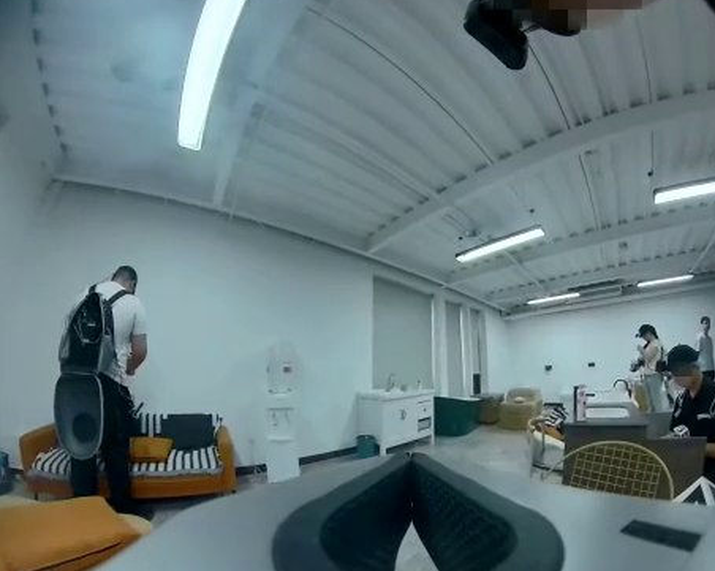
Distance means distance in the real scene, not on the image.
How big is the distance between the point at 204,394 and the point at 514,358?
19.216 feet

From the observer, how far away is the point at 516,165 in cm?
172.6

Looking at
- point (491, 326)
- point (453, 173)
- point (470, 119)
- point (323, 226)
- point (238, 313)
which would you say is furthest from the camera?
point (491, 326)

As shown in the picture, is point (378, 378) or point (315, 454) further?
point (378, 378)

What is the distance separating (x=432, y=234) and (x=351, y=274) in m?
1.228

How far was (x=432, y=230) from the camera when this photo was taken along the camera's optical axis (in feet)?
10.140

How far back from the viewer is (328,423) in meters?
2.572

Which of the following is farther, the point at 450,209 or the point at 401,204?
the point at 401,204

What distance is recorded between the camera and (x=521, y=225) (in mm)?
2702

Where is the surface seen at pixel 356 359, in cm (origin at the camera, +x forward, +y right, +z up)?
(304.5, -2.8, -96.1)

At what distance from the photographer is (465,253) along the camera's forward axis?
2905 millimetres

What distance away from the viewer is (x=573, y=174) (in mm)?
1732

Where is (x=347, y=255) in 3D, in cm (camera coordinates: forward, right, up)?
(343.2, -14.5, 41.9)

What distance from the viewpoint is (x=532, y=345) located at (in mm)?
4476

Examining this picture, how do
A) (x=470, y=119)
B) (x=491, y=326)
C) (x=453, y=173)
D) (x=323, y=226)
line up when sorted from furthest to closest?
(x=491, y=326)
(x=323, y=226)
(x=453, y=173)
(x=470, y=119)

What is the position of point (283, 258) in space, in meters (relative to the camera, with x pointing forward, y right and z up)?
(2.909, -0.865, 0.326)

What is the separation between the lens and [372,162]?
215.7 centimetres

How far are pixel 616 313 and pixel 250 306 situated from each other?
21.821 feet

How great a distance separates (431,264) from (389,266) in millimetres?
773

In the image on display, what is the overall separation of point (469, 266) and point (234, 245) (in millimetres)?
3543

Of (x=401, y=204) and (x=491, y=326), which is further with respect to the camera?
(x=491, y=326)

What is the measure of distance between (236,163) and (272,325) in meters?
1.640

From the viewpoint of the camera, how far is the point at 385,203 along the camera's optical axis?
2691mm
